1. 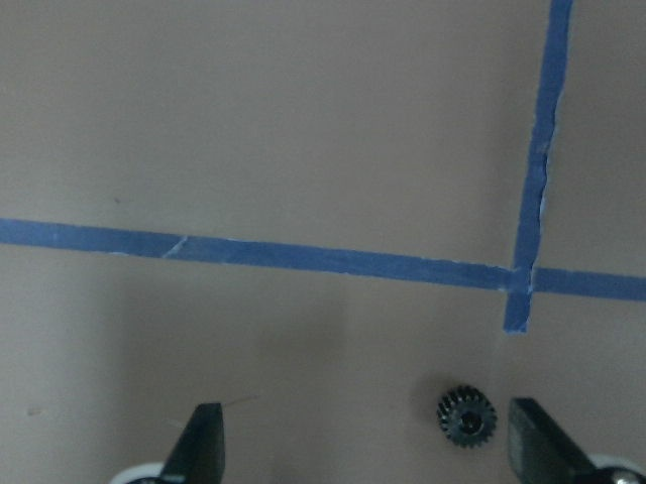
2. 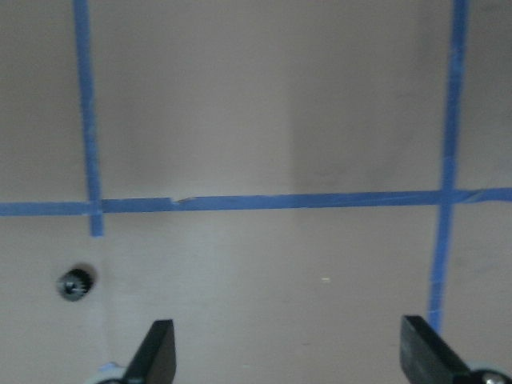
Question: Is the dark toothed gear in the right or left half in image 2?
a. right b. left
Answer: b

